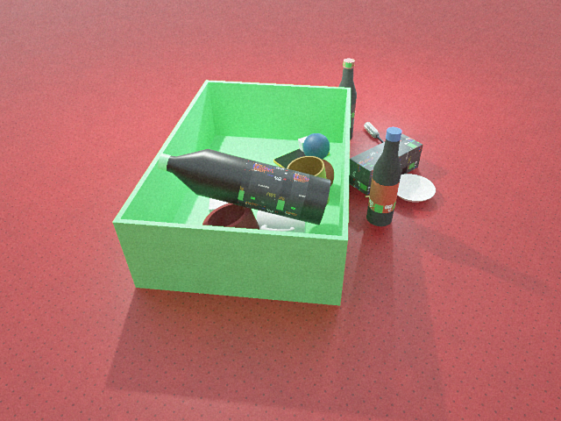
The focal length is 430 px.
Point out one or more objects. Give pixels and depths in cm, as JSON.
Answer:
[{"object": "bowl", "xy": [415, 188], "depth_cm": 108.1}, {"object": "bottle", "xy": [251, 183], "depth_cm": 75.7}, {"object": "ball", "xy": [316, 146], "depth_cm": 99.3}]

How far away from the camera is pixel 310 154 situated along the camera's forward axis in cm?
100.6

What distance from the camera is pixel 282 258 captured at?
2.450ft

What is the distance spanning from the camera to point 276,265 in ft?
2.494

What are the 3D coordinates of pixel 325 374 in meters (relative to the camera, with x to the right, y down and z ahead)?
(0.074, 0.269, 0.701)

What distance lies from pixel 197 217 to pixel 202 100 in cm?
34.3

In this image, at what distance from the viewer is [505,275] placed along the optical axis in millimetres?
856

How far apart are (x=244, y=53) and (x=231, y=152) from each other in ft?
2.577

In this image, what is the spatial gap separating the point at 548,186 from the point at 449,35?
120.2 cm

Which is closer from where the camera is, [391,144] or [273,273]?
[273,273]

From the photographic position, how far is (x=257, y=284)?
2.626 ft

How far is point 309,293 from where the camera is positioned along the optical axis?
31.37 inches

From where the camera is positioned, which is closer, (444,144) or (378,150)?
(378,150)

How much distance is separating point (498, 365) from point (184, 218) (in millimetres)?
701

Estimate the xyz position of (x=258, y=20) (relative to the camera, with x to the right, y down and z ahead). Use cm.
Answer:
(-11.3, -96.6, 219.6)

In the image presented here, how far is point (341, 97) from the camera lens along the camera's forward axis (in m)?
1.169

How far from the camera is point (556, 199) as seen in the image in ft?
3.423

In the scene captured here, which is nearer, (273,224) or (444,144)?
(273,224)
